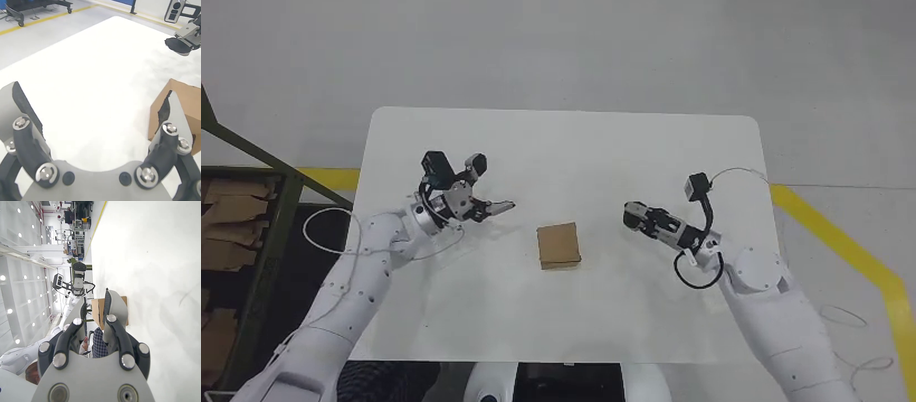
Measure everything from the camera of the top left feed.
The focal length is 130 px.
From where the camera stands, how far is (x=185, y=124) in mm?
94

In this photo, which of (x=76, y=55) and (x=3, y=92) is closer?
(x=3, y=92)

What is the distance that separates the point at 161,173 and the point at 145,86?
283 millimetres

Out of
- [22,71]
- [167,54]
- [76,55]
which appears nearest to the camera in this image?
[22,71]

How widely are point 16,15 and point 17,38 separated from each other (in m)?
0.46

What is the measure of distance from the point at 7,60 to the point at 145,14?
2.77m

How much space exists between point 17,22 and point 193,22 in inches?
88.55

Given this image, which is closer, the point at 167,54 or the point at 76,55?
the point at 76,55

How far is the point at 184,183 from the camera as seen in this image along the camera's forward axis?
0.07 meters

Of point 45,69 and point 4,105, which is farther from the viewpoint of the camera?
point 45,69

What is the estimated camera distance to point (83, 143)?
21.2cm

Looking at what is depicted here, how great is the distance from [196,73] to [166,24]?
2.83m

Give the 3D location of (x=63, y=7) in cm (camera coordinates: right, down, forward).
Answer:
(-73.0, -184.0, 240.2)

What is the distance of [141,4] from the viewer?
2550 mm

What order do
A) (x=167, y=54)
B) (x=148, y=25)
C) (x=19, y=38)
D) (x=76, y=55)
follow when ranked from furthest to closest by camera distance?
(x=148, y=25) → (x=19, y=38) → (x=167, y=54) → (x=76, y=55)

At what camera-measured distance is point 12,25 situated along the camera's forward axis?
5.477 feet

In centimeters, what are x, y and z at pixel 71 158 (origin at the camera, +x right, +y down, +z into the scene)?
(-4.1, 8.1, 19.3)

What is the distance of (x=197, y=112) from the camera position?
185mm

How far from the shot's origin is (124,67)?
1.204ft

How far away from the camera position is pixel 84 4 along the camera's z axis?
272.5 centimetres

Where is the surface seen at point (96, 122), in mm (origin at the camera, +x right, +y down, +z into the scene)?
(-8, 39, 240)

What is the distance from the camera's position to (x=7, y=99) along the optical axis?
7.9 centimetres

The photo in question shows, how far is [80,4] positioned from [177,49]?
10.276ft
